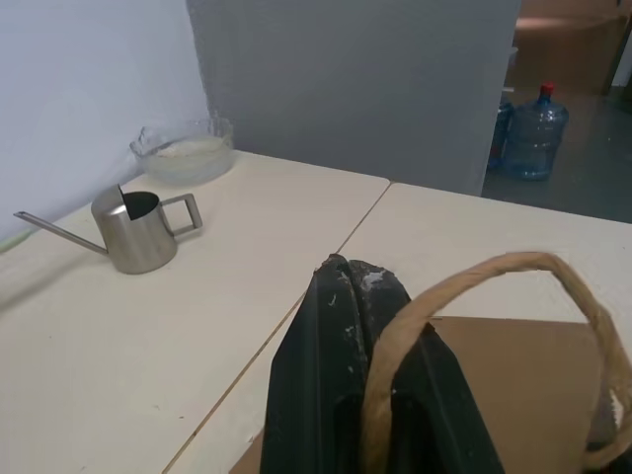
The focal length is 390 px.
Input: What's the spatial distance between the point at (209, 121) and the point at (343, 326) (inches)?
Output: 28.4
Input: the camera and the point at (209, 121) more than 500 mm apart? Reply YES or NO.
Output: YES
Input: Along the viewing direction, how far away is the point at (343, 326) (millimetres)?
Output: 66
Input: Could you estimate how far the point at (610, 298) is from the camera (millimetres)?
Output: 358
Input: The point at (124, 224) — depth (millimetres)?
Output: 407
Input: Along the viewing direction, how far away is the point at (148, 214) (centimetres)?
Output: 42.0
